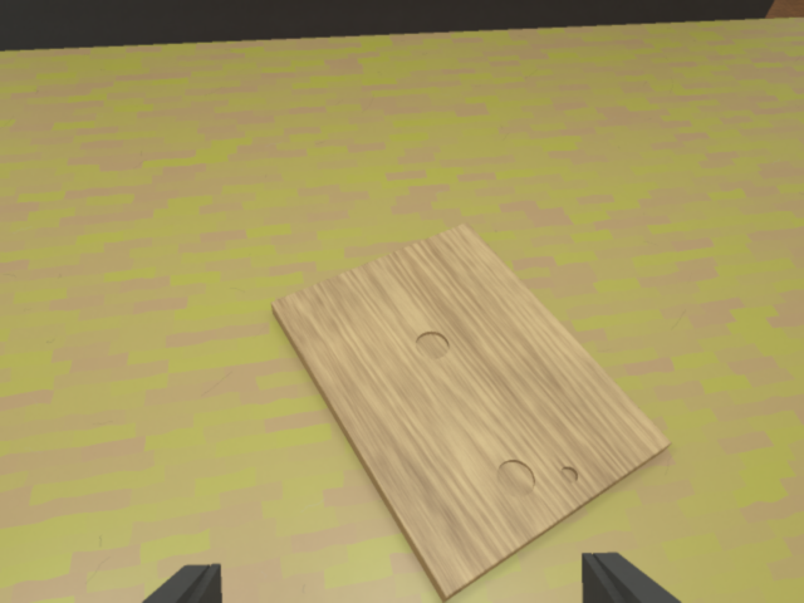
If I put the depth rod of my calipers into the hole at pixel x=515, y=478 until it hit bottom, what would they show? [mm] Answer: about 3 mm
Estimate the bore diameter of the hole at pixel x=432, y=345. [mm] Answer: about 20 mm
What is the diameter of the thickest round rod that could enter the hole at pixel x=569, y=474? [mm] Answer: about 9 mm
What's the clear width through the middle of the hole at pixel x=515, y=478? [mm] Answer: about 20 mm
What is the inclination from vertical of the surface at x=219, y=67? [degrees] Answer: about 90°
